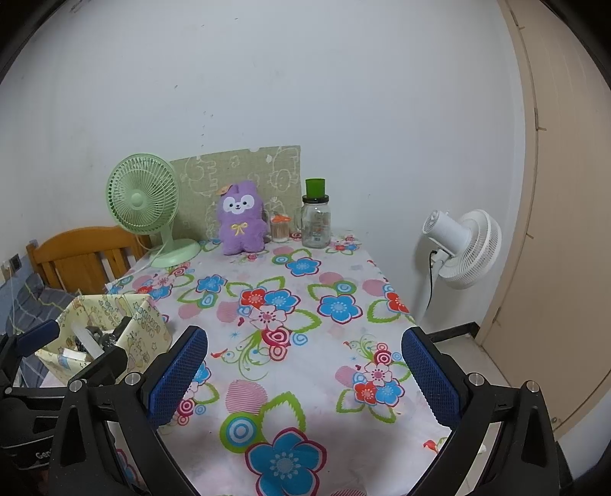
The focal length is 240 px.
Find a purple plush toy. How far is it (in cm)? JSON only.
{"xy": [241, 218], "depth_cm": 61.8}
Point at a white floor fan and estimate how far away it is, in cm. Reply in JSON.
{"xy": [462, 244], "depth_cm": 63.0}
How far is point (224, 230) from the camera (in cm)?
62.3
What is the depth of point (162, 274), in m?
0.546
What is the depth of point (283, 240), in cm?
70.2
